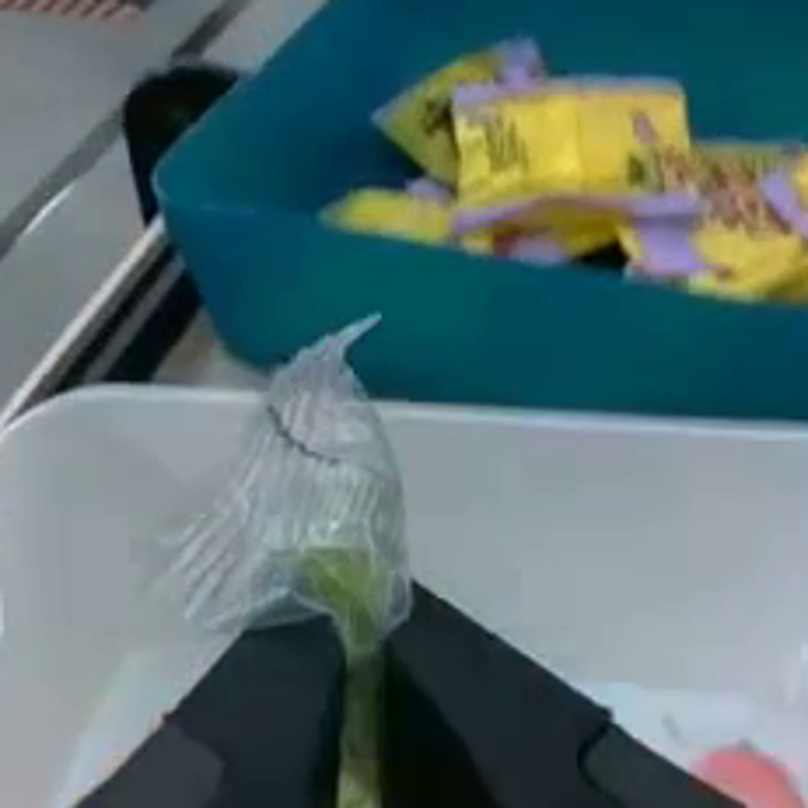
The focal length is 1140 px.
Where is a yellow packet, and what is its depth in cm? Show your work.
Location: (564, 134)
Edges: (461, 146), (688, 131)
Apparent size = sqrt((688 - 461)^2 + (146 - 131)^2) = 227 px
Actual size: about 7.6 cm
Depth = focal length * actual size / apparent size = 1140 * 7.6 / 227 = 38.2 cm
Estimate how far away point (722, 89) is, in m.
0.40
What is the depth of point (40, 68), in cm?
258.5
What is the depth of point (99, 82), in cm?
248.0
